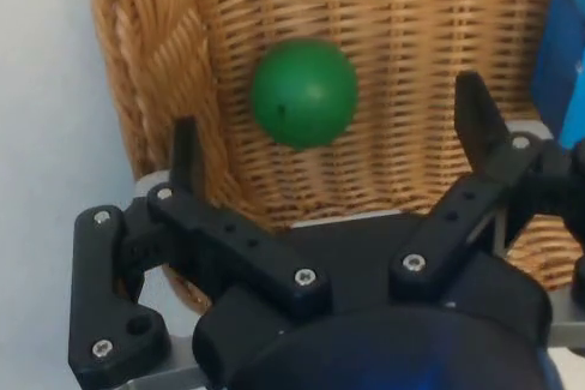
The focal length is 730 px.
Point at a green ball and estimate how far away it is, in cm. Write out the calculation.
Pixel: (303, 95)
Endpoints: (303, 39), (303, 148)
Size in pixels = 148 - 39 = 109 px
True size ~ 4.3 cm
Depth = focal length * true size / size in pixels = 730 * 4.3 / 109 = 28.8 cm
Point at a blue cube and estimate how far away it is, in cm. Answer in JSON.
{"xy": [576, 83], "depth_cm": 25.8}
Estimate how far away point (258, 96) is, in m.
0.294
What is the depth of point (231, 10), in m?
0.298
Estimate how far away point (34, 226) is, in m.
0.400
